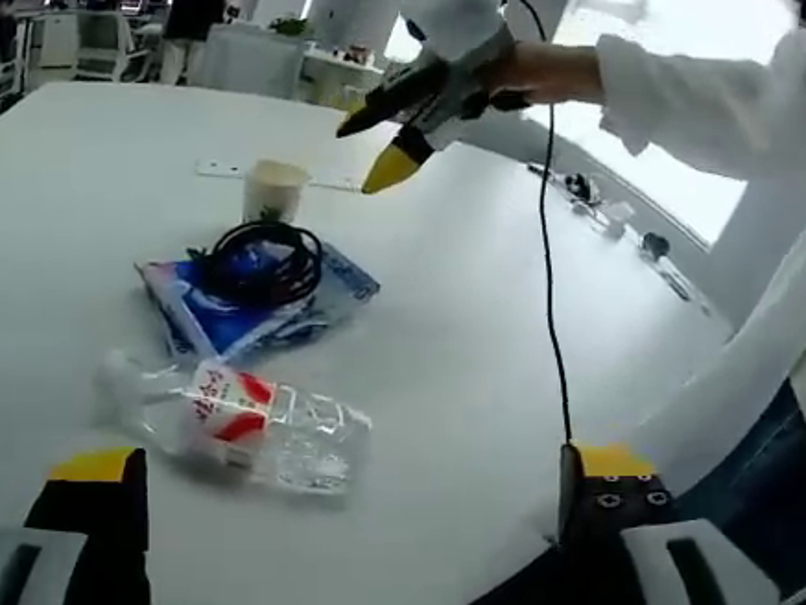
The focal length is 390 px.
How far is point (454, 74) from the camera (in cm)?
27.1
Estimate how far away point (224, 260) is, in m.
0.332
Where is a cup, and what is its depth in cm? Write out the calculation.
Position in the image: (273, 183)
Edges: (246, 189), (301, 192)
Apparent span = sqrt((301 - 246)**2 + (192 - 189)**2) = 55 px
Physical span ~ 5.9 cm
Depth = focal length * physical span / apparent span = 390 * 5.9 / 55 = 41.8 cm
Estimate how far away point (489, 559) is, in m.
0.208
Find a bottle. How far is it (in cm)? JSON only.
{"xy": [301, 441], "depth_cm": 20.3}
